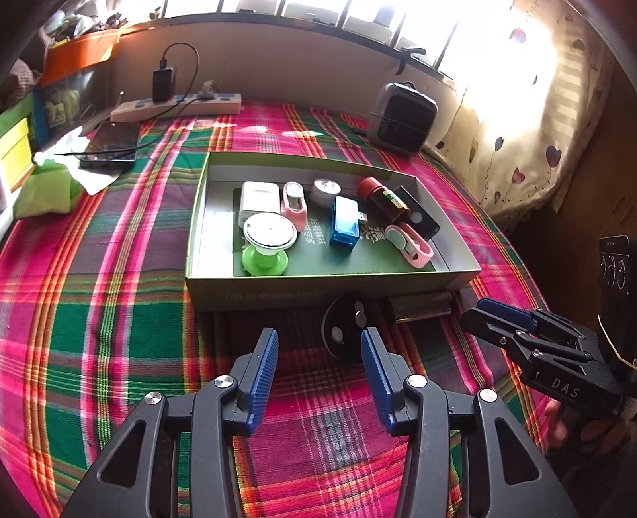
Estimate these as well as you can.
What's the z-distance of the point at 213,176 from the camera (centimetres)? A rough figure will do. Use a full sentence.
Looking through the camera, the point at 213,176 is about 21 centimetres away.

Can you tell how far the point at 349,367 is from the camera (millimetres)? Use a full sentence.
Measured from the camera, the point at 349,367 is 148 millimetres away.

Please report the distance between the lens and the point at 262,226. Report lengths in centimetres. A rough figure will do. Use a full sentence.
In camera coordinates, the point at 262,226 has a depth of 15 centimetres.

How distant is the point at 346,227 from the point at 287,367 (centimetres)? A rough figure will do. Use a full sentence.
The distance from the point at 287,367 to the point at 346,227 is 12 centimetres.

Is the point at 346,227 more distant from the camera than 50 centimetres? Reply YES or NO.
NO

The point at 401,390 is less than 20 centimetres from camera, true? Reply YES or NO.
YES

